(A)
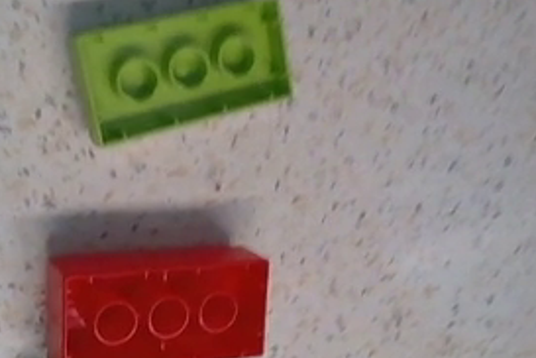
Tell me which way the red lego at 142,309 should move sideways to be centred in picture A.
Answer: Right.
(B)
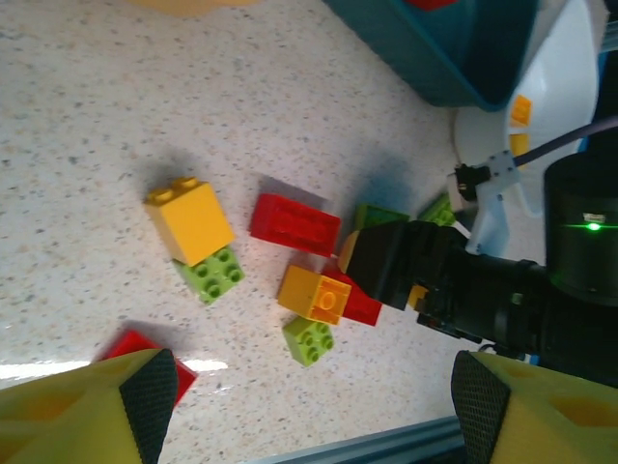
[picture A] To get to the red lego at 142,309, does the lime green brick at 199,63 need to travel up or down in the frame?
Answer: Down.
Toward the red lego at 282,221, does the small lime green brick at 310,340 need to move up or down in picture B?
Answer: Up.
